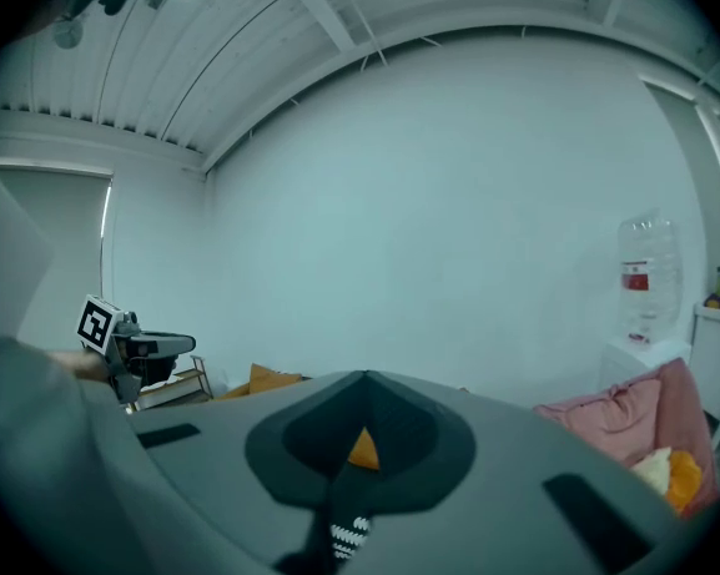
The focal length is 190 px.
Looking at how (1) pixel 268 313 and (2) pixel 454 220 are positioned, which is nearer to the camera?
(2) pixel 454 220

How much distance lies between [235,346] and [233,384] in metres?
0.453

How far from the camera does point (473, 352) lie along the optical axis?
0.751 m

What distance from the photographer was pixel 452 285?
0.771 metres

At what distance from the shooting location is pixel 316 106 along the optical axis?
99.5cm

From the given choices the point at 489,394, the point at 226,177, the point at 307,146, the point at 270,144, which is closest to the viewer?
the point at 489,394

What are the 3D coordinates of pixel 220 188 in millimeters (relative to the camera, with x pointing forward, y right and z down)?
(1526, -1426, -982)

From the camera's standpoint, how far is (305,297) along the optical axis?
1.118 meters

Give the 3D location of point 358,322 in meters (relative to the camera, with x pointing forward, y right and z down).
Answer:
(0.980, -0.007, 0.184)

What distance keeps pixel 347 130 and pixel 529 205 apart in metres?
1.044

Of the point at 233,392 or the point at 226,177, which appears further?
the point at 226,177

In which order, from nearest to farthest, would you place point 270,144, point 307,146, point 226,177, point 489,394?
point 489,394
point 307,146
point 270,144
point 226,177

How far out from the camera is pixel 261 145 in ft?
4.064

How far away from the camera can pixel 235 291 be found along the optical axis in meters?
1.453

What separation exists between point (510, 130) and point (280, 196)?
4.581 ft

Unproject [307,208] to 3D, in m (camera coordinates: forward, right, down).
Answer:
(1.066, -0.319, -0.473)

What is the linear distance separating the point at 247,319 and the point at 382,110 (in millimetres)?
1735

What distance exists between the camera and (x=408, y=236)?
834 mm

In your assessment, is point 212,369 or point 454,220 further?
point 212,369

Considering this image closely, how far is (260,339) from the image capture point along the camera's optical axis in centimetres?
134.5

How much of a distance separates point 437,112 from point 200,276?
233.2 cm

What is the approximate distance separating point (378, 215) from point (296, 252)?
559mm

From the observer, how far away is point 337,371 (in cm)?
106.7
